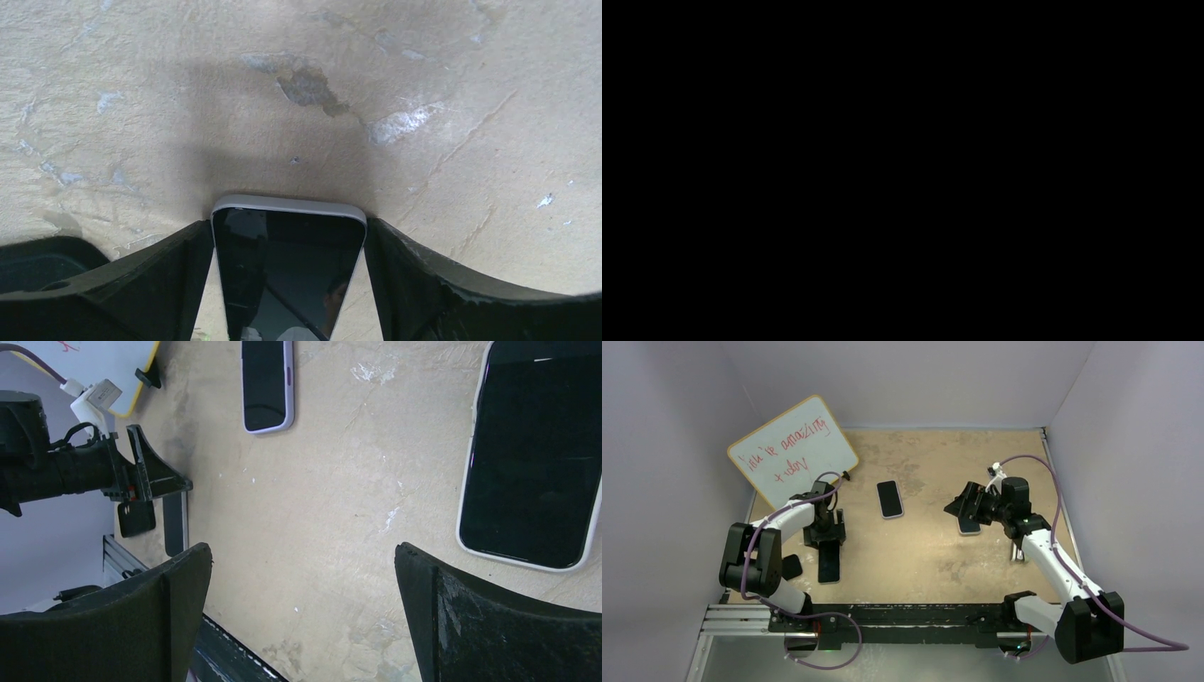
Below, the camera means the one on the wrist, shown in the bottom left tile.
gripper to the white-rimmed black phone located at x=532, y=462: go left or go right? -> Right, judging by the image.
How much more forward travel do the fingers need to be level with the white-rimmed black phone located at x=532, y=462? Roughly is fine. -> 7 cm ahead.
